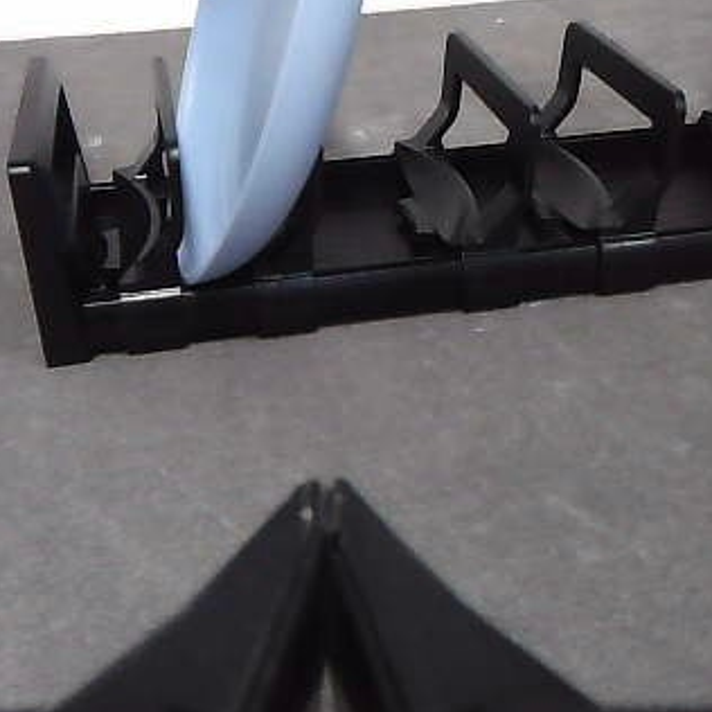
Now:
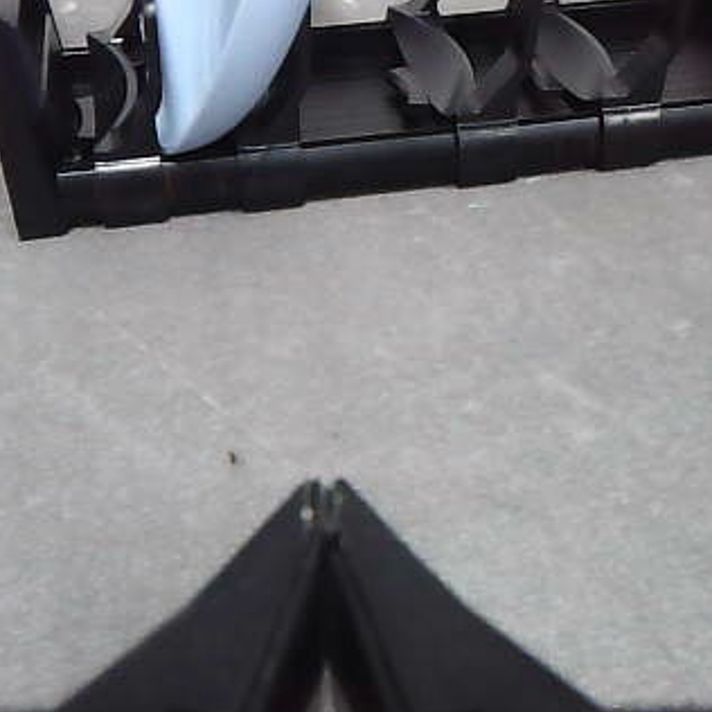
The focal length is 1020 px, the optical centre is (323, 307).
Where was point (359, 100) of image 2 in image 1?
[369, 230]
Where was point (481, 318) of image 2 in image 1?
[487, 441]
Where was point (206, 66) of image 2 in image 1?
[225, 198]
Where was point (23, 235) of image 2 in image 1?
[51, 362]
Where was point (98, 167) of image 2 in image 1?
[122, 298]
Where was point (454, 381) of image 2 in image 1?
[462, 504]
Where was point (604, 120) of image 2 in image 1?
[602, 248]
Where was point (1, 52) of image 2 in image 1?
[34, 190]
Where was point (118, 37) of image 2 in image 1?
[142, 173]
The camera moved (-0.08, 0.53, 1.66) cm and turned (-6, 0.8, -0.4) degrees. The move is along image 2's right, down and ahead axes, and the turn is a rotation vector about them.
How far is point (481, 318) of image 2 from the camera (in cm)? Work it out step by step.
In image 1: (487, 441)
Lens distortion: small
Without the rotation = (487, 441) rotated by (6, -0.8, 0.4) degrees = (471, 334)
Parallax in y = 334 - 318 = 16 px
Pixels from centre = 334 - 307 = 27 px
Depth = (focal length * move down - pixels from centre * move ahead) / parallax = (1020 * 0.53 - 27 * 1.66) / 16 = (540.6 - 44.82) / 16 = 495.78 / 16 = 31.0 cm
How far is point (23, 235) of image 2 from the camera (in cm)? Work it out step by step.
In image 1: (51, 362)
Lens distortion: small
Without the rotation = (51, 362) rotated by (6, -0.8, 0.4) degrees = (36, 253)
Parallax in y = 253 - 235 = 18 px
Pixels from centre = 253 - 307 = -54 px
Depth = (focal length * move down - pixels from centre * move ahead) / parallax = (1020 * 0.53 - (-54) * 1.66) / 18 = (540.6 - (-89.64)) / 18 = 630.24 / 18 = 35.0 cm
